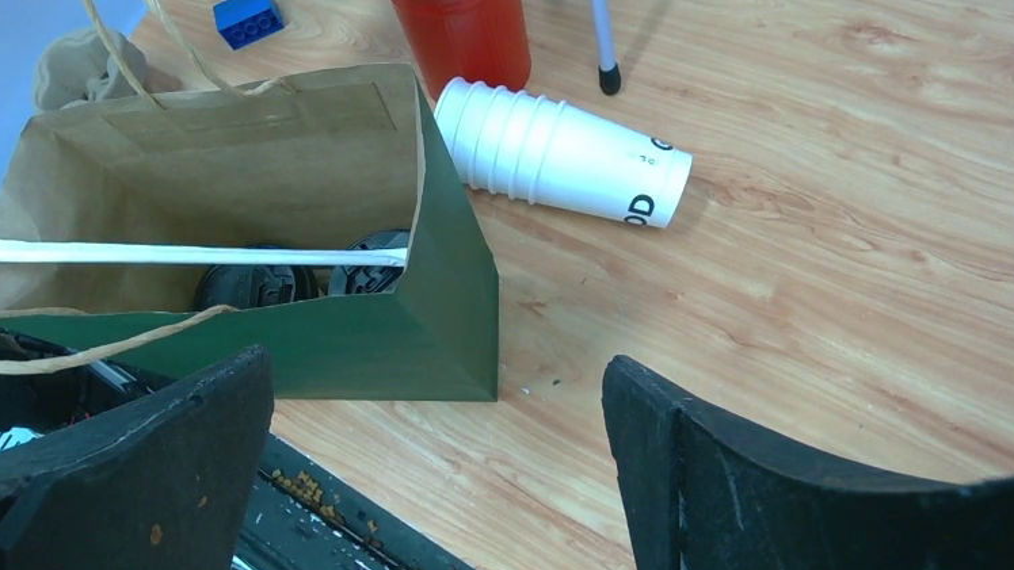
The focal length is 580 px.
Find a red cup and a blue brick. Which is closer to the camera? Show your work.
Red cup: pixel (467, 30), depth ~ 46.0 cm
Blue brick: pixel (250, 15), depth ~ 62.1 cm
Compare the depths: 46.0 < 62.1
Closer to the camera: red cup
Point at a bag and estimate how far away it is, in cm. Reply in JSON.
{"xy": [336, 340], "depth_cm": 29.8}
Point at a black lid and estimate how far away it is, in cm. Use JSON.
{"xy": [255, 286], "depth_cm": 40.4}
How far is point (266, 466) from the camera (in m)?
0.514
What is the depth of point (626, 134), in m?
0.447
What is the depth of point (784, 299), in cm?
45.1
